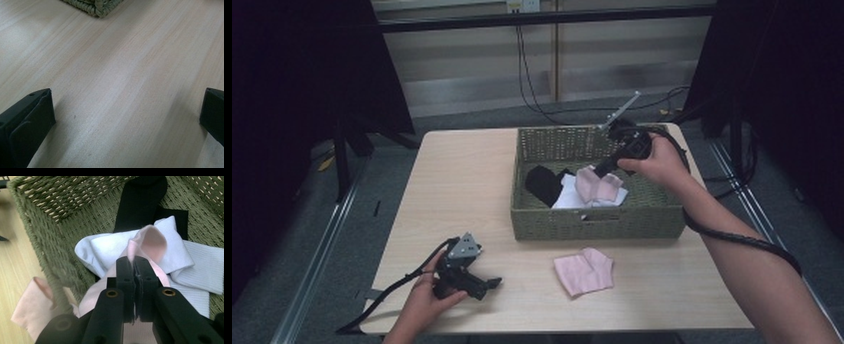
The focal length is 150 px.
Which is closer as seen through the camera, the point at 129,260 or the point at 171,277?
the point at 129,260

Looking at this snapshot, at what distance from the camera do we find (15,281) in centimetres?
29.6

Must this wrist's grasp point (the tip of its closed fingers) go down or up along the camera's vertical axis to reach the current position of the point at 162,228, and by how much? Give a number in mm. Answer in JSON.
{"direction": "up", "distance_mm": 53}

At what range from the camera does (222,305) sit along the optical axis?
0.691ft

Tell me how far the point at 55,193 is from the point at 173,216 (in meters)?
0.186

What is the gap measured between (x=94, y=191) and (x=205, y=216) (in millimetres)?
193

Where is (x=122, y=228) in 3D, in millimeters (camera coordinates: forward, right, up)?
(262, 18, 55)

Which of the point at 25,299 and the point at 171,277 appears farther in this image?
the point at 25,299

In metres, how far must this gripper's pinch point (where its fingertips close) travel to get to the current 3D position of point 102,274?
0.124

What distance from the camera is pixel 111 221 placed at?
27.6 centimetres

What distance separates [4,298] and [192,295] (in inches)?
12.90

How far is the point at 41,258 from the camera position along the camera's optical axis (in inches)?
6.21

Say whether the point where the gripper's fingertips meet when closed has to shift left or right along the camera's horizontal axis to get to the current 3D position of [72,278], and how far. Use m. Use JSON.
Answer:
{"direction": "left", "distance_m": 0.065}

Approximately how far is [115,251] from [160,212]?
4.18 inches

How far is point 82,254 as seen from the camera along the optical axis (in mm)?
241

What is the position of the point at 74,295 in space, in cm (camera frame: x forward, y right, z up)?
(18.1, -4.4, -4.2)

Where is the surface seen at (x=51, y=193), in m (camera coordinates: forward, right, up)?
(0.231, -0.091, 0.101)

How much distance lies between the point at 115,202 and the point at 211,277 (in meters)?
0.204

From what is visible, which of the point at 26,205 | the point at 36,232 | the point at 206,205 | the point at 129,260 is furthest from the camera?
the point at 206,205

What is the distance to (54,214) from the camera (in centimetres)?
27.1

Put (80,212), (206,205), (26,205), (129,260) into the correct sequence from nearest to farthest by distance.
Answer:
(129,260), (26,205), (206,205), (80,212)

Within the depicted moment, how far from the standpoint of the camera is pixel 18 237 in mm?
320

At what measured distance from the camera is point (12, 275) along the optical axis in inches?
11.86

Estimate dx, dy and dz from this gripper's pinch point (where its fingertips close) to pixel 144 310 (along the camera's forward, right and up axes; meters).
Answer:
(-0.032, 0.004, -0.020)

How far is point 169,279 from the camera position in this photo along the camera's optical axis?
8.52 inches

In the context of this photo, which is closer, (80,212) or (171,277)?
(171,277)

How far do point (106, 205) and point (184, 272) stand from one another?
0.594 feet
